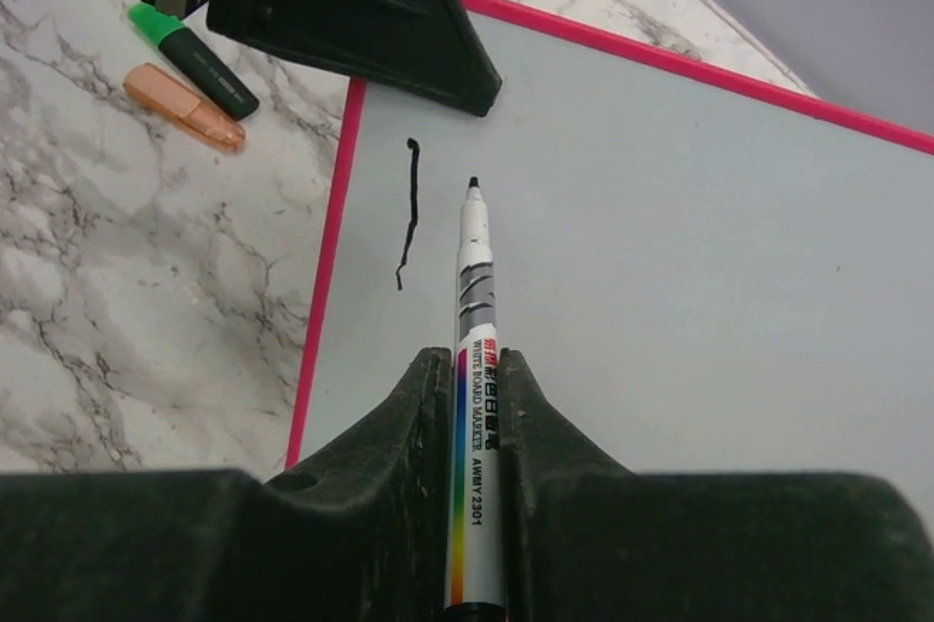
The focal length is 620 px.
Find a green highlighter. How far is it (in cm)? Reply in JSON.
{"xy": [178, 44], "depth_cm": 42.8}
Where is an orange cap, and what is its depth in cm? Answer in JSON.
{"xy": [157, 91], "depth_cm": 41.5}
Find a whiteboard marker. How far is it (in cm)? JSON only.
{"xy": [476, 594], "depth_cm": 9.9}
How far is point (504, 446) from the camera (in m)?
0.09
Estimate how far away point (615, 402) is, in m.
0.29
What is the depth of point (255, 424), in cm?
37.5
